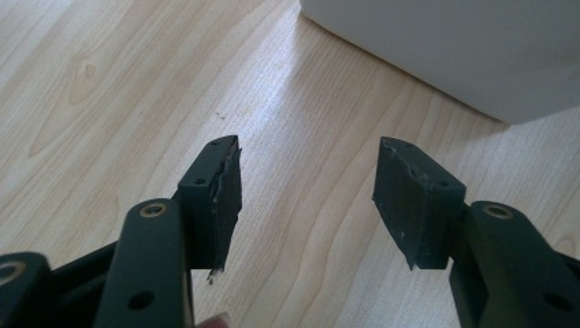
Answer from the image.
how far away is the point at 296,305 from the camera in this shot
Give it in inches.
Around 6.4 in
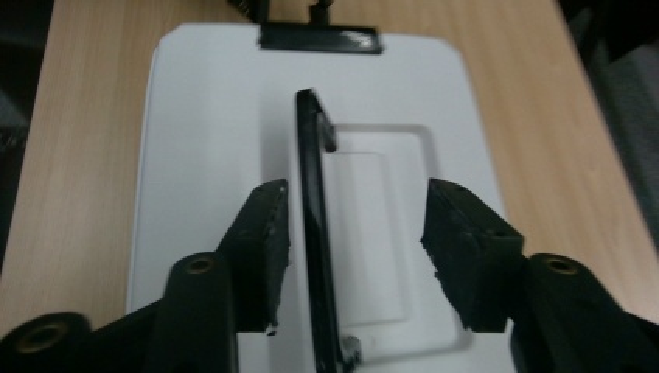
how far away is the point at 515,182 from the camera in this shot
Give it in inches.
Around 14.0 in
